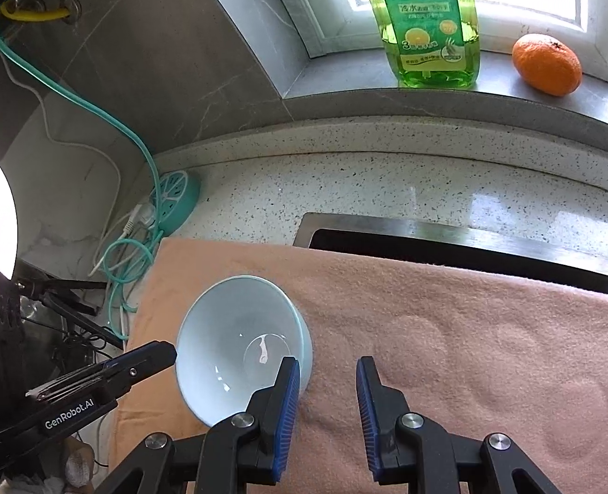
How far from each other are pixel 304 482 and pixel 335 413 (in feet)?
0.213

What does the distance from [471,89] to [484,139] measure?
0.057 metres

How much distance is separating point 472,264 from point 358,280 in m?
0.108

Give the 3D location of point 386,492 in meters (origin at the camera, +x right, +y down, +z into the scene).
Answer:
(0.055, 0.167, 0.140)

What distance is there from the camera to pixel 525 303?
16.5 cm

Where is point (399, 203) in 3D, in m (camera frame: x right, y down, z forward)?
(0.098, -0.047, 0.289)

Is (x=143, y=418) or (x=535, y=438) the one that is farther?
(x=143, y=418)

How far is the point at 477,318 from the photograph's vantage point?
17.8 centimetres

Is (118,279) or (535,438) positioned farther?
(118,279)

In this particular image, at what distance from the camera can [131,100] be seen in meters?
0.366

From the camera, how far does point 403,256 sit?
259 millimetres

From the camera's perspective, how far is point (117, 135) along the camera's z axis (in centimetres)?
45.2

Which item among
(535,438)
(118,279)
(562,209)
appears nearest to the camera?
(535,438)

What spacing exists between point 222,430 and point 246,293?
0.452 feet

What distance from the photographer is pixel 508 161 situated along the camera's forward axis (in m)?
0.251

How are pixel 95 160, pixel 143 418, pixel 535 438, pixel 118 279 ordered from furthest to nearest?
pixel 95 160 → pixel 118 279 → pixel 143 418 → pixel 535 438

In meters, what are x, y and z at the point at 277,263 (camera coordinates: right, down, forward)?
(-0.025, 0.015, 0.272)

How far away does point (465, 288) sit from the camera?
191mm

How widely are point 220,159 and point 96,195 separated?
0.252m

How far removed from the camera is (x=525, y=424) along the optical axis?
0.408 ft

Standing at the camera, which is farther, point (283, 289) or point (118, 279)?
point (118, 279)

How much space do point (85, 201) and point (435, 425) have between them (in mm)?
581

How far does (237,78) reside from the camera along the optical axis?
0.994 feet
